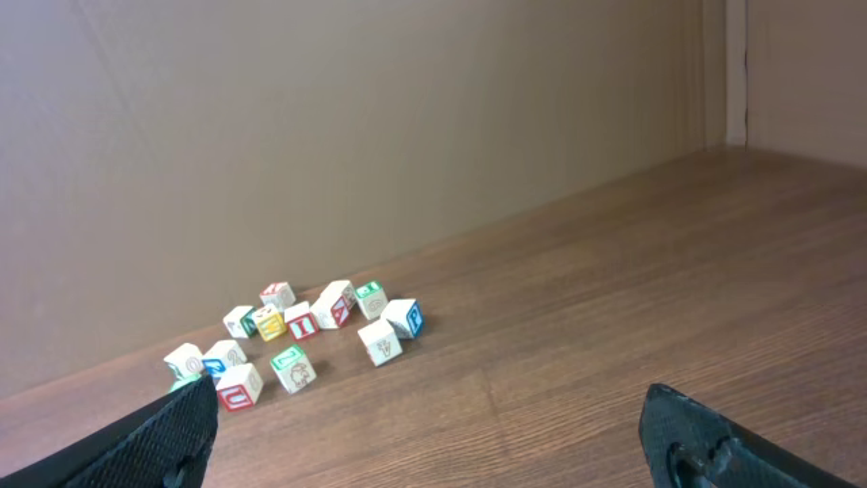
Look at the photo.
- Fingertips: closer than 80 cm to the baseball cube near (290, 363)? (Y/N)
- Y
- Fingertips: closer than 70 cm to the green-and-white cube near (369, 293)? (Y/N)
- Y
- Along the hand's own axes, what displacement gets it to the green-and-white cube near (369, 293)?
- 7.1 cm left, 19.1 cm down and 36.3 cm forward
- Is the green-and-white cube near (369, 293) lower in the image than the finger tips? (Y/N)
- N
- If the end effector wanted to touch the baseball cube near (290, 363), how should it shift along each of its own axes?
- 13.7 cm left, 21.5 cm down and 26.9 cm forward
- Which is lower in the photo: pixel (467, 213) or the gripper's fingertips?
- the gripper's fingertips
